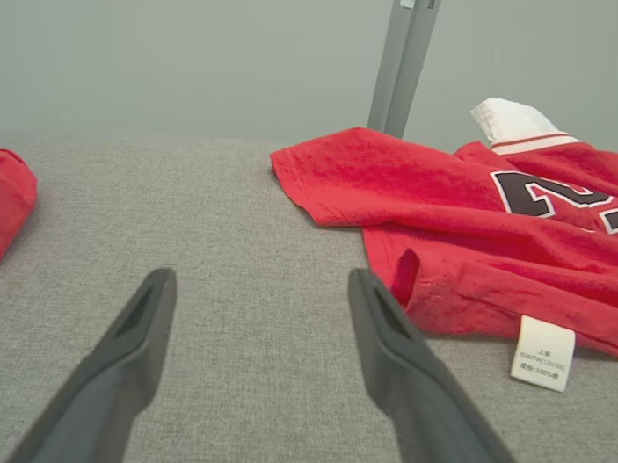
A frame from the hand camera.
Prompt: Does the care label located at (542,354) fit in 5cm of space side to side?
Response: yep

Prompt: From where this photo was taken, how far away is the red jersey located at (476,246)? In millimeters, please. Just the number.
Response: 276

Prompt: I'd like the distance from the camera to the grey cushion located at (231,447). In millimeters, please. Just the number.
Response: 176

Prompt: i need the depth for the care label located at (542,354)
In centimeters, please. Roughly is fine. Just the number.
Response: 20

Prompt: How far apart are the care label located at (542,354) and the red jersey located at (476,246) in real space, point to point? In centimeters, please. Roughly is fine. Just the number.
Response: 9

